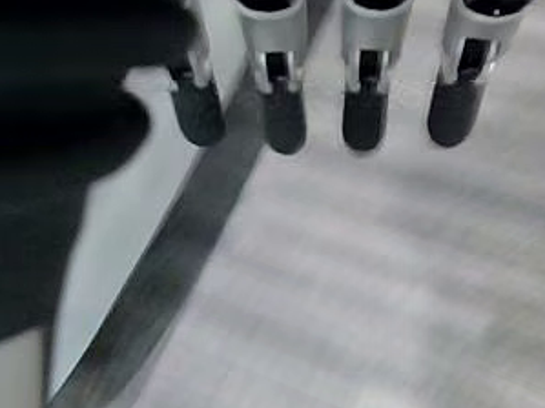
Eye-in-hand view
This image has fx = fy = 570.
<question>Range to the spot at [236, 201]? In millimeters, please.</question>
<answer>684 mm</answer>
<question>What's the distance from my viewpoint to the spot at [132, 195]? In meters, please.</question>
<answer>0.585 m</answer>
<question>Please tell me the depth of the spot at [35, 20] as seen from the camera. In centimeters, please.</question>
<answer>6.8 cm</answer>
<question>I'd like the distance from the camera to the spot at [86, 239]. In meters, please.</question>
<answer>0.552 m</answer>
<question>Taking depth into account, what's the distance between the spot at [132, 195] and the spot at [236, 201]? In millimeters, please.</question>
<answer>138 mm</answer>
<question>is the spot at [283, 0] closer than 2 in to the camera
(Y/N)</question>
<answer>N</answer>
